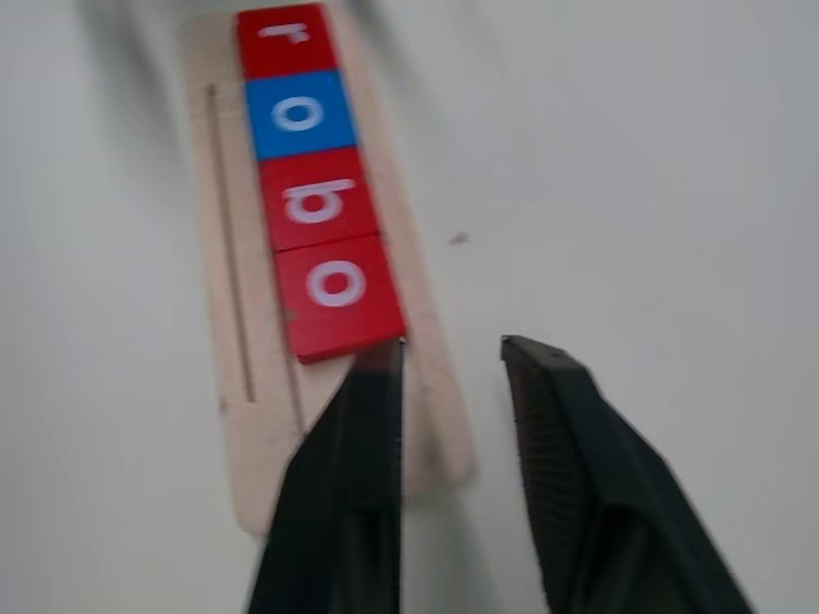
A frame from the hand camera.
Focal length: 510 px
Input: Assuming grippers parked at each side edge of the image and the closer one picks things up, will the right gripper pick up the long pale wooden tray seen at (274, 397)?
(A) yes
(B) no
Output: (B)
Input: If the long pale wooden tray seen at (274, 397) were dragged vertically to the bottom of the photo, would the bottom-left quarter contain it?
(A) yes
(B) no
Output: (A)
